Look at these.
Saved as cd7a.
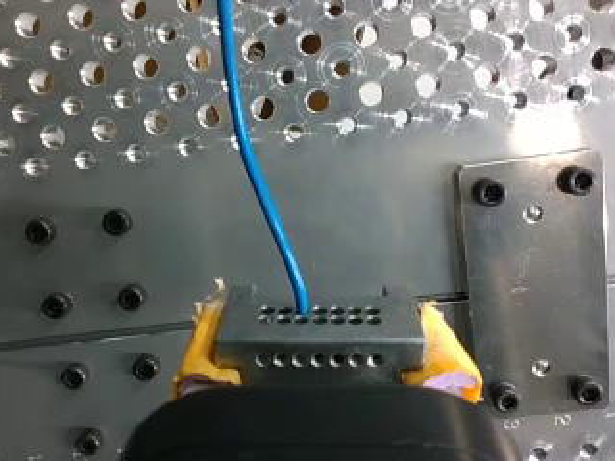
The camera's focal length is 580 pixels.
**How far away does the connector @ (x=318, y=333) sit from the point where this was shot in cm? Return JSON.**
{"estimate_cm": 11.2}

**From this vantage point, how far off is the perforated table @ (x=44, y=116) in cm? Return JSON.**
{"estimate_cm": 21.9}

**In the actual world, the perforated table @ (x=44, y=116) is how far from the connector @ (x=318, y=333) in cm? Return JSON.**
{"estimate_cm": 15.9}

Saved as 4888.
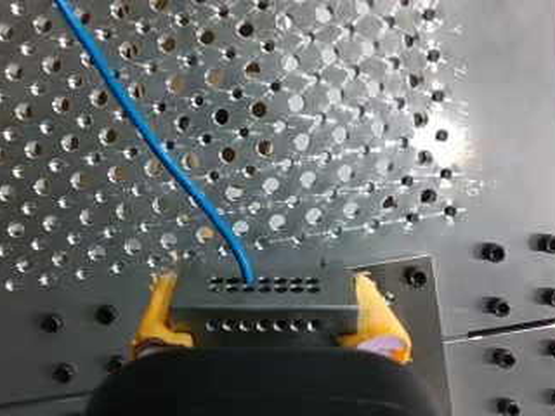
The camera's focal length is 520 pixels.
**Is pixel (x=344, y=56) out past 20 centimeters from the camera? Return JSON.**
{"estimate": true}

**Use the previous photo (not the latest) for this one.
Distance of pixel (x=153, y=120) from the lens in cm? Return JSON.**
{"estimate_cm": 21.7}

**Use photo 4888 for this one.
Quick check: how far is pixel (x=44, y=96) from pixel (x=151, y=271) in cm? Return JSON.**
{"estimate_cm": 10.7}

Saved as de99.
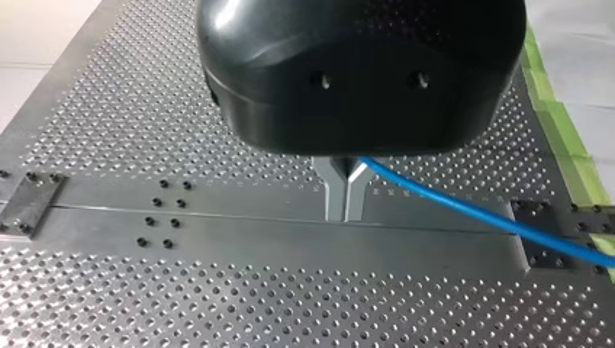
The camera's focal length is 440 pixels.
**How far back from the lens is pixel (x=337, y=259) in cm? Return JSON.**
{"estimate_cm": 50.8}

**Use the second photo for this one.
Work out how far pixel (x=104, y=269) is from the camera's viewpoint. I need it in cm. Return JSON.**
{"estimate_cm": 28.2}

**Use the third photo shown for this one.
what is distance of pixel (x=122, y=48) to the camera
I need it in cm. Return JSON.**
{"estimate_cm": 77.4}

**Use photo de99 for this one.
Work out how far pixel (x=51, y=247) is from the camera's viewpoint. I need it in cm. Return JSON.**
{"estimate_cm": 51.0}

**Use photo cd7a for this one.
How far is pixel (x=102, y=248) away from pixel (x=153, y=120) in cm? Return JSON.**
{"estimate_cm": 5.4}

